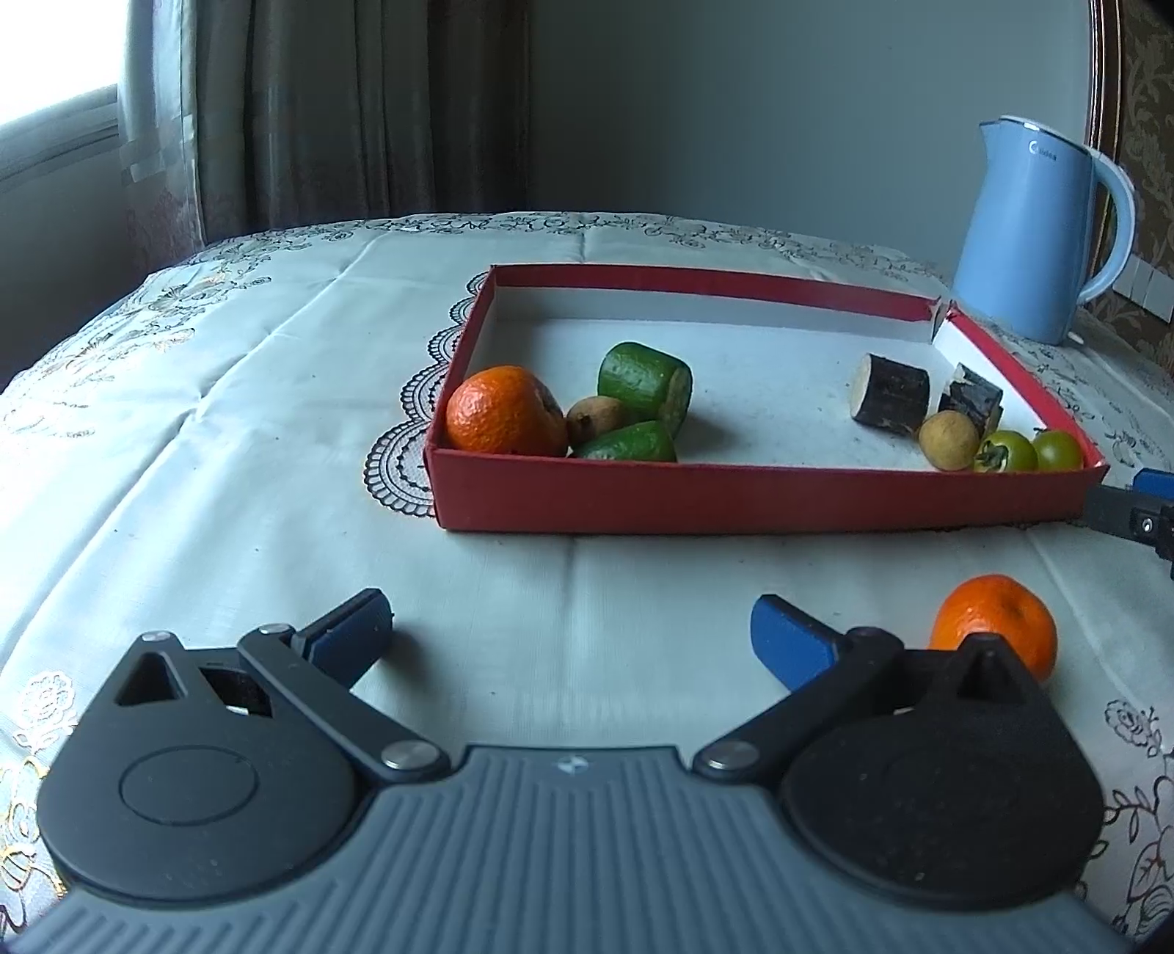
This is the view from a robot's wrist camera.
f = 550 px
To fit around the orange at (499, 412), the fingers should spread 3.9 cm.
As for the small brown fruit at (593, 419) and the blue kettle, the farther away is the blue kettle.
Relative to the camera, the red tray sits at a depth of 30.0 cm.
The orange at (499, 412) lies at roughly 17.2 cm from the camera.
